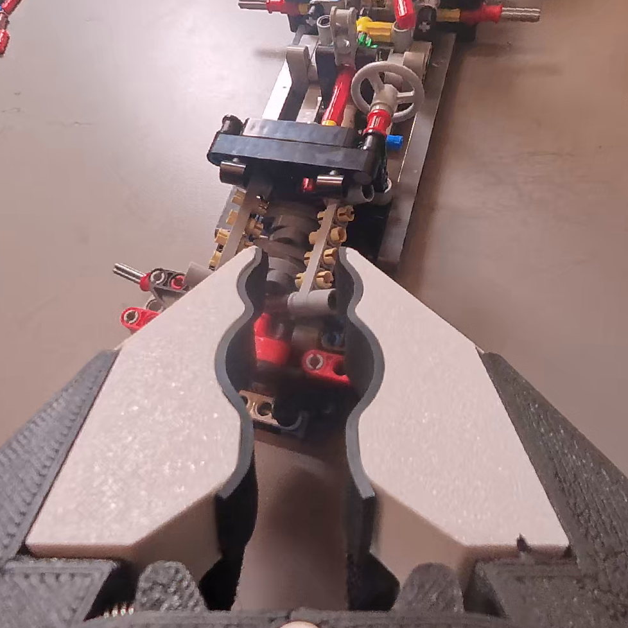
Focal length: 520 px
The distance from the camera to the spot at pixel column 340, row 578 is six inches.
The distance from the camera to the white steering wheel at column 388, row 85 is six inches.
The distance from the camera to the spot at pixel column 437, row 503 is three inches.
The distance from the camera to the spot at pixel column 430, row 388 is three inches.
